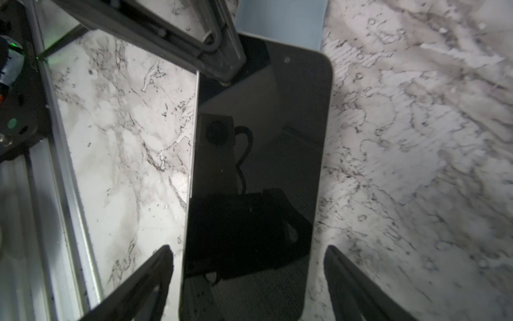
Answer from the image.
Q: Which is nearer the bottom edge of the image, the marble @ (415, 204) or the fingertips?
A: The fingertips are nearer the bottom of the image than the marble @ (415, 204).
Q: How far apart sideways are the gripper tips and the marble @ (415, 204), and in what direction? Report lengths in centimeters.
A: About 10.5 centimeters right, I think.
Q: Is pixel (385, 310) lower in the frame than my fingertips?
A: Yes.
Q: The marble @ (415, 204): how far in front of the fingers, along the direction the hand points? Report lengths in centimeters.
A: I'd say 2.4 centimeters.
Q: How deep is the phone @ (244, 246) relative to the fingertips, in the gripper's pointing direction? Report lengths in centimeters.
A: Looks like 0.8 centimeters.
